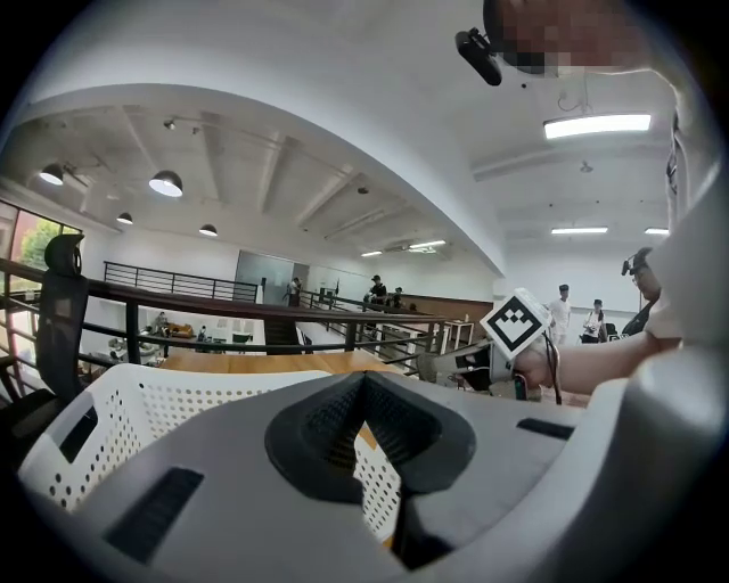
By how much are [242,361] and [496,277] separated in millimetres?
5724

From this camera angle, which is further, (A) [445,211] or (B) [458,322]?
(B) [458,322]

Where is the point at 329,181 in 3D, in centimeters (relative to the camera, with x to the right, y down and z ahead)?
(-76.8, -259.7, 374.4)

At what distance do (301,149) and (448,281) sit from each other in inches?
206.85

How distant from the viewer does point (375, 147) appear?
112.6 cm

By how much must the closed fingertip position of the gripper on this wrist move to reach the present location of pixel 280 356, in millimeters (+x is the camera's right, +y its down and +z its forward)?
(-397, 278, 644)

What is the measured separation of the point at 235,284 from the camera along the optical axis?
5.29m

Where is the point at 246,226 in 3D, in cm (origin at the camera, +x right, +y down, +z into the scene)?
(-400.7, -218.7, 516.6)

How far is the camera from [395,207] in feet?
13.27

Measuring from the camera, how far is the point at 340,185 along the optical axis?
3.54 metres

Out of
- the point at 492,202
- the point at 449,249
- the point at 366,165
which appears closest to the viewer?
the point at 366,165

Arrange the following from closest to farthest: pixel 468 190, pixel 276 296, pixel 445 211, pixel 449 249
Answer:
1. pixel 445 211
2. pixel 468 190
3. pixel 449 249
4. pixel 276 296

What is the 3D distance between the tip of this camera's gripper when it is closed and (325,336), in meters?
4.32

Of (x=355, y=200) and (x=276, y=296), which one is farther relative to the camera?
(x=276, y=296)

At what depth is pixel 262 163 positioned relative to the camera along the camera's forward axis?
10.279ft

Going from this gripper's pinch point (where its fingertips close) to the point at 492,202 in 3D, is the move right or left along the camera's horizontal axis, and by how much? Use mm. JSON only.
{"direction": "right", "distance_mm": 2782}

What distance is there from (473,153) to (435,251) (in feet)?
10.29

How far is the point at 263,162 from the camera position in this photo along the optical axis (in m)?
3.10

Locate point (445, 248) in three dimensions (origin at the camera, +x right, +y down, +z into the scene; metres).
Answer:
(2.766, -1.305, 5.231)

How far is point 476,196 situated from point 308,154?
3294 mm

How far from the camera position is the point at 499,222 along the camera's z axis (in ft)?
11.46

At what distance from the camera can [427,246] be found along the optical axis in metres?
4.90

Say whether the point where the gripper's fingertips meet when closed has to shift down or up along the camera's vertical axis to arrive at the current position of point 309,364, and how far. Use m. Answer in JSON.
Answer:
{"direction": "down", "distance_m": 0.301}

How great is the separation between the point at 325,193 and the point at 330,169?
821mm

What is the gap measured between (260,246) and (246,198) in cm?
169.9

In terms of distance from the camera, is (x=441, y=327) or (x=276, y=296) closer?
(x=441, y=327)

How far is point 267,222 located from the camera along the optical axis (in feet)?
18.24
